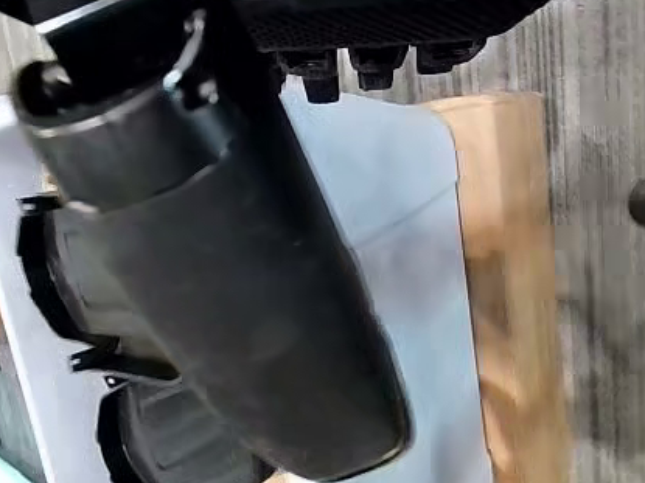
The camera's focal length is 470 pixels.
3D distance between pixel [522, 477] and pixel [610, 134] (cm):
42.2
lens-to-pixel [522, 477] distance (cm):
55.9
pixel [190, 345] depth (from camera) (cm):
8.0
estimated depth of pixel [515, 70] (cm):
61.2
